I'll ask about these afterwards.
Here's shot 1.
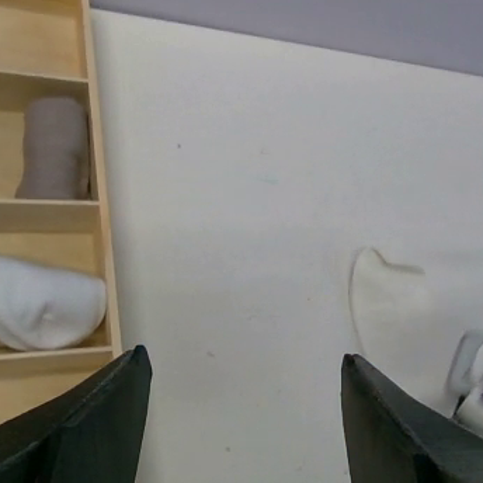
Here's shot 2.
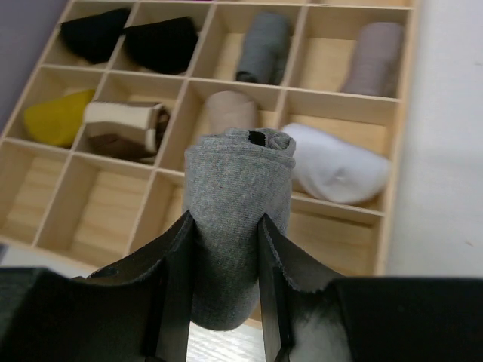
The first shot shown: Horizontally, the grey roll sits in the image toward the left.
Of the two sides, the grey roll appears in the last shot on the right.
